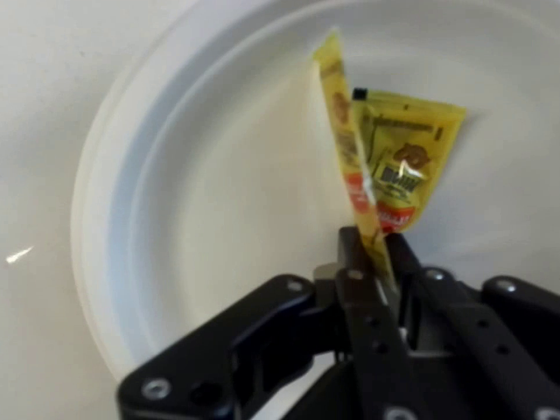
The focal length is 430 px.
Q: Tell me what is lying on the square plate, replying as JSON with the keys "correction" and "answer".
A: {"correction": "The plate is round, not square.", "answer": "a yellow sachet"}
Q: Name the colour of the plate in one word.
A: White
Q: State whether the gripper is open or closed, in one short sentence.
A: The gripper is closed on a sachet.
Q: Let me know whether the spot at <396, 111> is farther from the camera than 200 millimeters. Format: JSON
A: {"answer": false}
